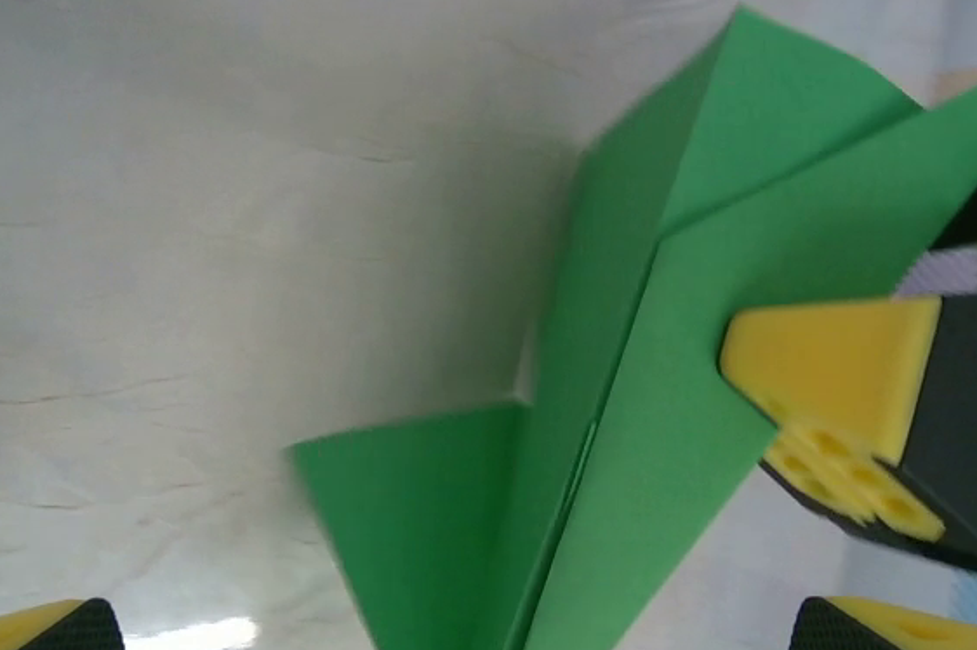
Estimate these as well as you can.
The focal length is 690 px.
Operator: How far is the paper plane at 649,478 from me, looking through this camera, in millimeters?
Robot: Its depth is about 151 mm.
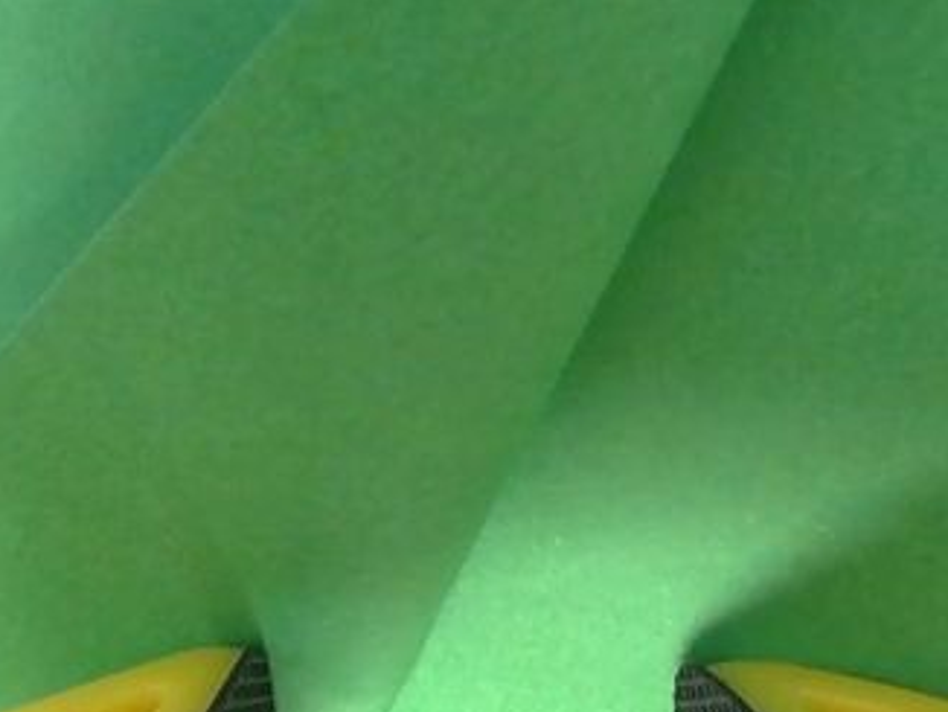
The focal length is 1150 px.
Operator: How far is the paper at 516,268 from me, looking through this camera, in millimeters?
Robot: Its depth is about 73 mm.
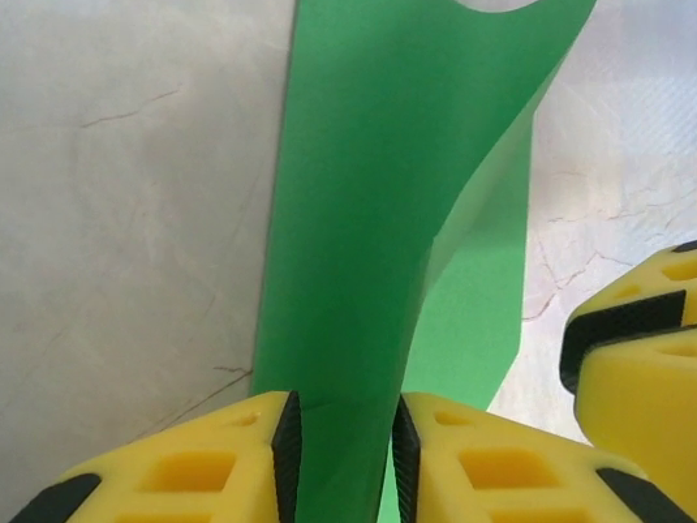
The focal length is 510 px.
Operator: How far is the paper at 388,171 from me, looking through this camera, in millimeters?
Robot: Its depth is about 121 mm.
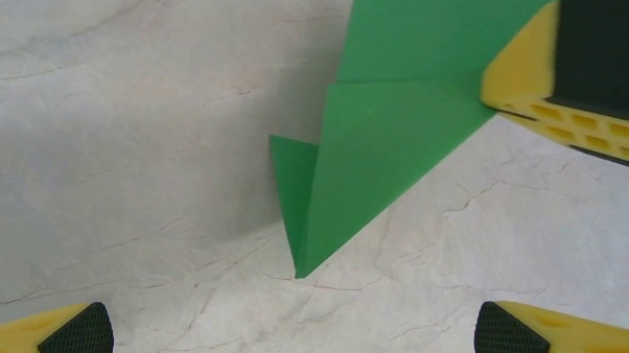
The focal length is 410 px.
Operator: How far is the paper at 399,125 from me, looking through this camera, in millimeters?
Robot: Its depth is about 178 mm.
